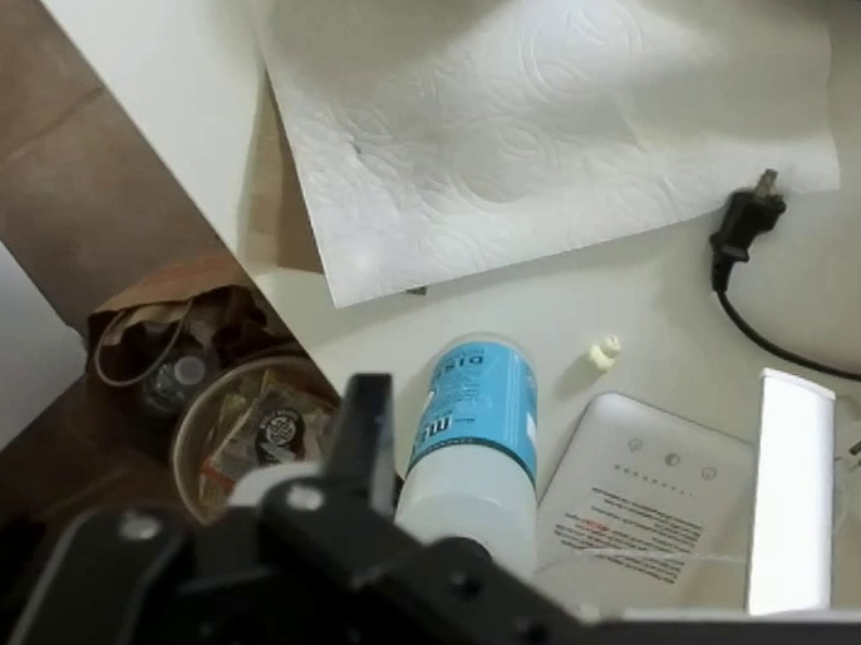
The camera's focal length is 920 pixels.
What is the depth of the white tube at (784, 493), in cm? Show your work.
Real size ≈ 3.4 cm
Opposite edges: (755, 492), (835, 495)
Size in the image = √((835 - 755)² + (495 - 492)²) = 80 px
Distance = focal length × real size / size in the image = 920 × 3.4 / 80 = 39.1 cm
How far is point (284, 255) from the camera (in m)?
0.526
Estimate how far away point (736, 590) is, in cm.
58.7
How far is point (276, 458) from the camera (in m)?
0.952
